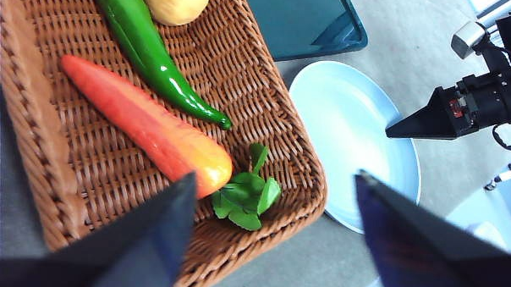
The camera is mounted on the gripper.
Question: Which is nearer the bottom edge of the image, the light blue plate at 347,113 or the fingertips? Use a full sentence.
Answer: The fingertips are nearer the bottom of the image than the light blue plate at 347,113.

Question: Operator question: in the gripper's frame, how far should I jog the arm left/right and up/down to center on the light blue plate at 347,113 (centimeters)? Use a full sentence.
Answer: Aligning the claw with the light blue plate at 347,113 in the tool frame takes 8.4 cm to the right and 9.9 cm down.

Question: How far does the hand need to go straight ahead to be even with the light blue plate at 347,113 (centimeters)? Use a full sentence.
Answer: In the pointing direction, the distance still to close between the jaws and the light blue plate at 347,113 is 31.5 cm.

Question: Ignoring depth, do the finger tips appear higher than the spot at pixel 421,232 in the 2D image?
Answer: Yes.

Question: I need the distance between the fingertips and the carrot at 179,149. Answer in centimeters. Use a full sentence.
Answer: The gap between the jaw tips and the carrot at 179,149 is about 14.7 cm.

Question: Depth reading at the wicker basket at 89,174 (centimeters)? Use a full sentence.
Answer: The wicker basket at 89,174 has a depth from the camera of 25.5 cm.

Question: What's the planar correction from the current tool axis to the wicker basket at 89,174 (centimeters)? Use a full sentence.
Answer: In the gripper frame, pointing the fingers straight at the wicker basket at 89,174 calls for a shift of 12.4 cm to the left and 6.1 cm down.

